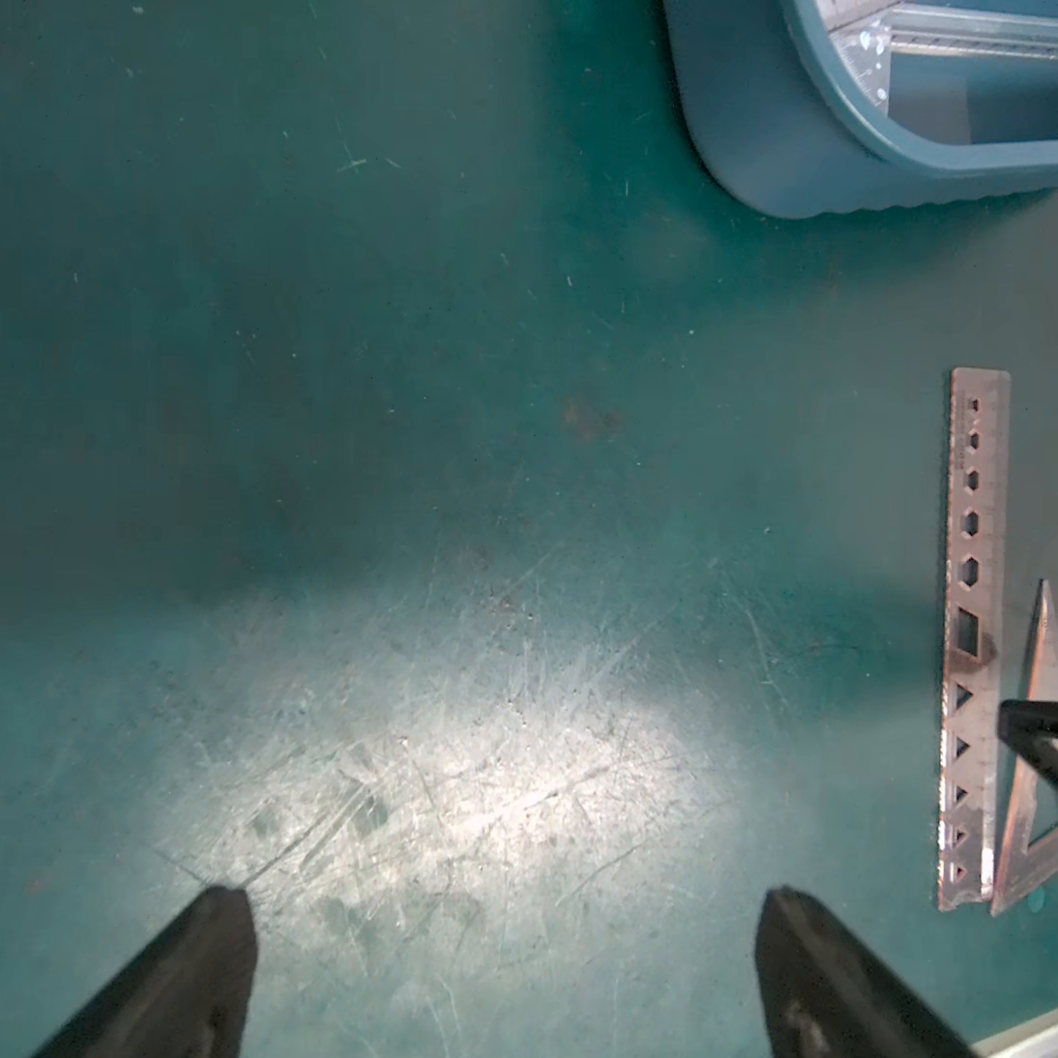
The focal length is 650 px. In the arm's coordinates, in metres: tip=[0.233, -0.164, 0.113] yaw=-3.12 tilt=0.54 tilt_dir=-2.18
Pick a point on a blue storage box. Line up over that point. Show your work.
Blue storage box: at (978, 123)
Spot straight below the gripper: (393, 730)
Gap right in the picture: about 0.229 m
Gap up in the picture: about 0.205 m
Picture right, in the arm's axes = (cos(yaw), sin(yaw)) = (cos(-3.12), sin(-3.12)) = (-1.000, -0.022)
Picture up, in the arm's axes = (-sin(yaw), cos(yaw)) = (0.022, -1.000)
Move = gap right * picture right + gap up * picture up = 0.229 * (-1.000, -0.022) + 0.205 * (0.022, -1.000) = (-0.224, -0.210) m
New position = tip + move = (0.233, -0.164) + (-0.224, -0.210) = (0.009, -0.374) m
Distance to move = sqrt((-0.224)^2 + (-0.210)^2) = 0.307 m
Lined up before moving (within 0.02 m)? 0.307 >= 0.02, so no
